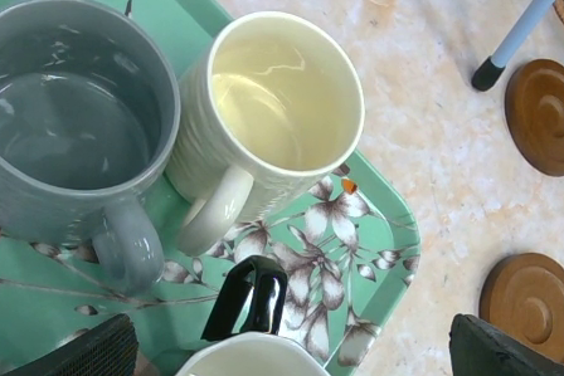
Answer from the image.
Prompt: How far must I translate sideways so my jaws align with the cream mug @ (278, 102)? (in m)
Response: It comes to 0.009 meters to the left.

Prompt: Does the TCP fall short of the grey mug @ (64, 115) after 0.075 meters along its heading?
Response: Yes.

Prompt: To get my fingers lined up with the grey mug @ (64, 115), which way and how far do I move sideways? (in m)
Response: Approximately 0.128 meters to the left.

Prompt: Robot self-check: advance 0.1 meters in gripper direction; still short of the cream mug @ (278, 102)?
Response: Yes.

